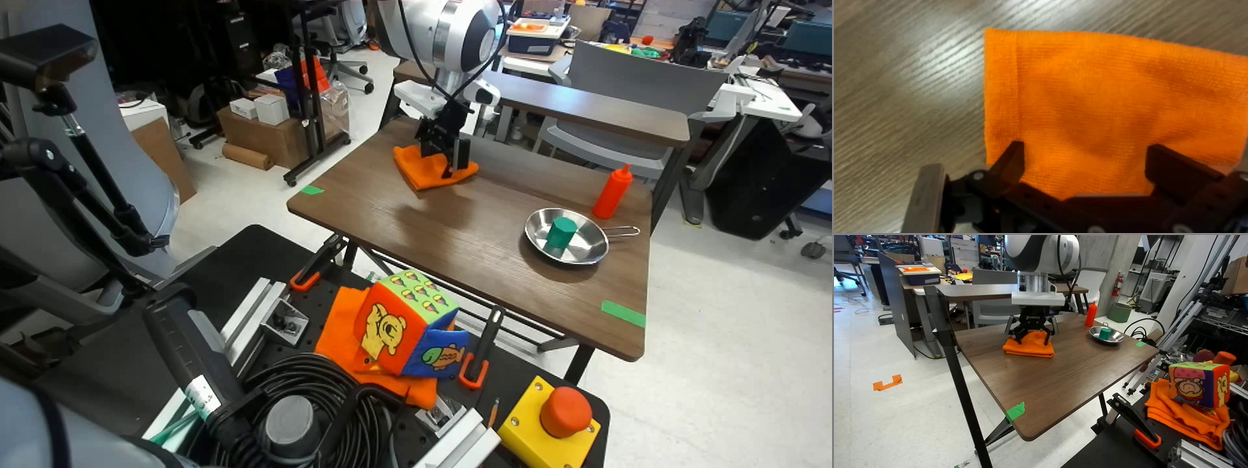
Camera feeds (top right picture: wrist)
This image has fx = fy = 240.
> dist pixel 1016,166 to the orange towel seen at 1092,81?
6.8 centimeters.
> camera to the orange towel seen at 1092,81 distance pls
14.5 centimeters.
> Checking: how far is pixel 1053,22 from pixel 1084,185?
10.6 centimeters.
> Give me the direct distance from pixel 901,200 to pixel 1076,30.
17.0 centimeters.
